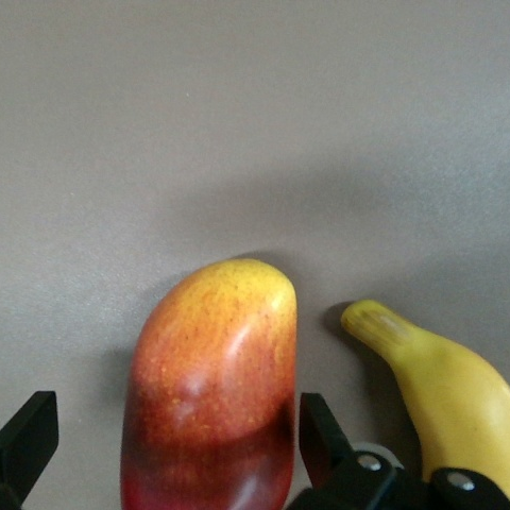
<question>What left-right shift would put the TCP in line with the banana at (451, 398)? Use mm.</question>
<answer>right by 101 mm</answer>
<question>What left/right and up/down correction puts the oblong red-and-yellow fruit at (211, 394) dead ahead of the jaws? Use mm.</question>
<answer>right by 13 mm, then up by 21 mm</answer>
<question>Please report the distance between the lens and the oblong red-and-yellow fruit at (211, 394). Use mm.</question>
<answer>133 mm</answer>
